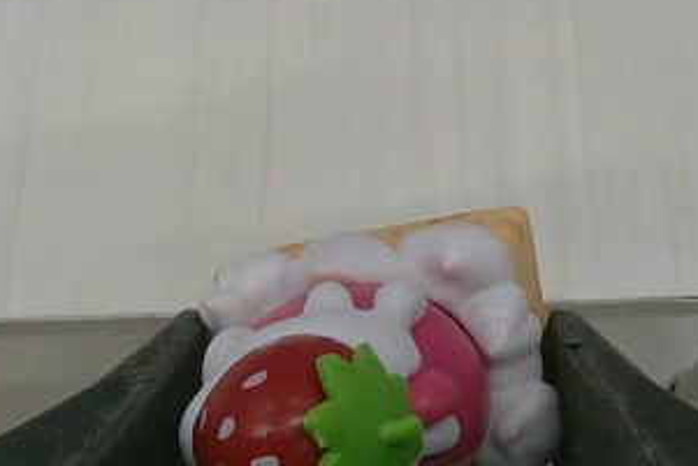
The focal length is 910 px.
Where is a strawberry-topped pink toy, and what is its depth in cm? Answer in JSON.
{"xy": [376, 390], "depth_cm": 10.7}
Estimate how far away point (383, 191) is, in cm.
22.2
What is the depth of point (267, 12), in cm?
24.4
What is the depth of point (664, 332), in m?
0.49
